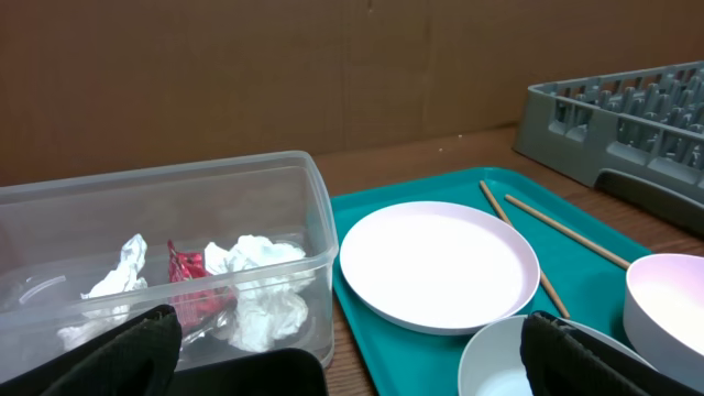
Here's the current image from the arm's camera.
**How would the gripper need to translate, in its own coordinates, for its tips to touch the teal tray @ (411, 359)?**
In the tool frame, the teal tray @ (411, 359) is offset from the fingertips by 46 millimeters right, 157 millimeters down and 120 millimeters forward.

**Which direction, left or right, aligns the end effector with the red wrapper @ (201, 304)?**
Relative to the end effector, the red wrapper @ (201, 304) falls on the left.

**How much does the wrist need to advance for the fingertips to be even with the red wrapper @ (201, 304)?**
Moving straight along its axis, the tool tip reaches the level of the red wrapper @ (201, 304) after 99 millimeters.

